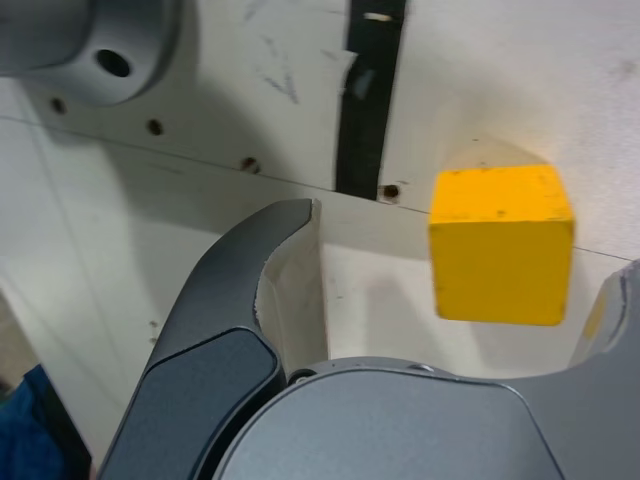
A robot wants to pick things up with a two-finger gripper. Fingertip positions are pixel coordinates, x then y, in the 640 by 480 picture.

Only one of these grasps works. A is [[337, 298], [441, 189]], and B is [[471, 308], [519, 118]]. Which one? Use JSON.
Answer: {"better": "B", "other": "finger_hits_object"}

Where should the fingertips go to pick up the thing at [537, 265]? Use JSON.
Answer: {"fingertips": [[408, 230], [593, 225]]}

